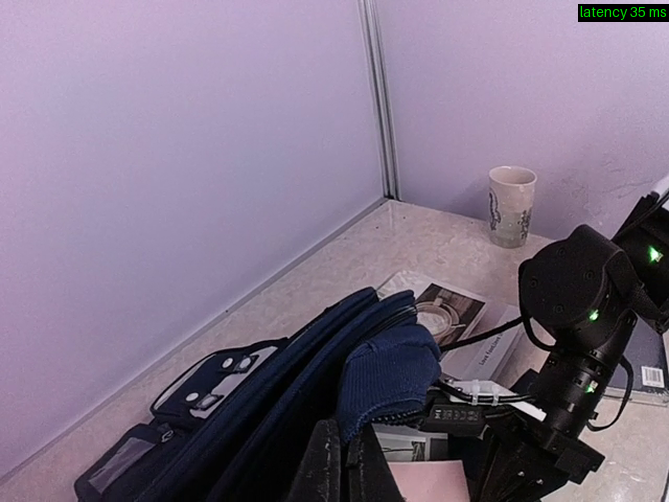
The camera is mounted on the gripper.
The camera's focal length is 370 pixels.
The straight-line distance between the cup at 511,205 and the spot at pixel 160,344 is sixty-six centimetres.
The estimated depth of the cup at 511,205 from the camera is sixty-one centimetres.
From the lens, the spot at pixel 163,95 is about forty-seven centimetres away.
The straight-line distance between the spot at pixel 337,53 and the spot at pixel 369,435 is seventy-seven centimetres.
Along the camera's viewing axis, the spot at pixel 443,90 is seventy-three centimetres out.
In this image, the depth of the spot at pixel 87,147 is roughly forty centimetres.
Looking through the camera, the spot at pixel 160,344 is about fifty-seven centimetres away.
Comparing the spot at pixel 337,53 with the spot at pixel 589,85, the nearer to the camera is the spot at pixel 589,85.
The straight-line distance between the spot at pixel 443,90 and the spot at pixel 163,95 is fifty-seven centimetres.
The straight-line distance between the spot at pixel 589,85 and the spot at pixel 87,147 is eighty-two centimetres.
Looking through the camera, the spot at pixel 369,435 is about eight centimetres away.
